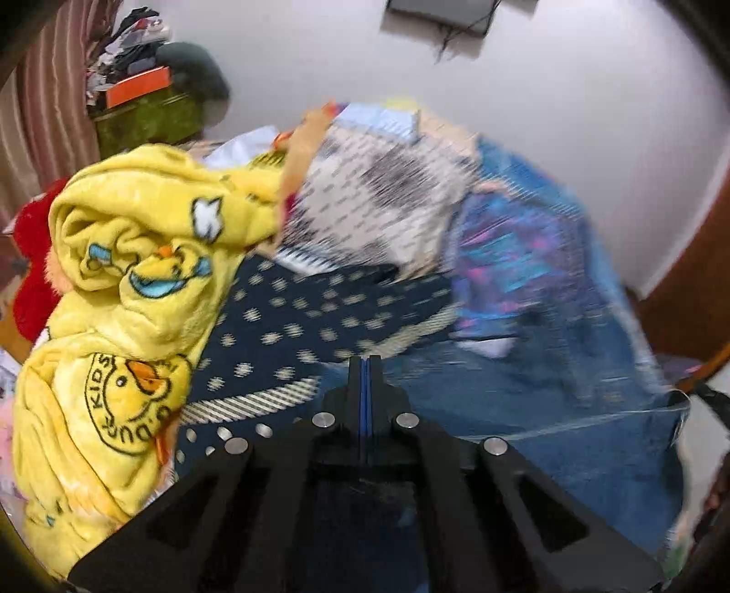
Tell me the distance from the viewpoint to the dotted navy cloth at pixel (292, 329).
8.3 inches

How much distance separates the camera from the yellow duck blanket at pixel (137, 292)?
6.7 inches

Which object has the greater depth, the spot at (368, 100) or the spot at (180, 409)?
the spot at (368, 100)

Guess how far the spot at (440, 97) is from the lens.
37.2 inches

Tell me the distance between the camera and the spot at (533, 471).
1.9 inches

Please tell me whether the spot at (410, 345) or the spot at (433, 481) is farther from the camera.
the spot at (410, 345)

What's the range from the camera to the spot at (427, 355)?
8.1 inches

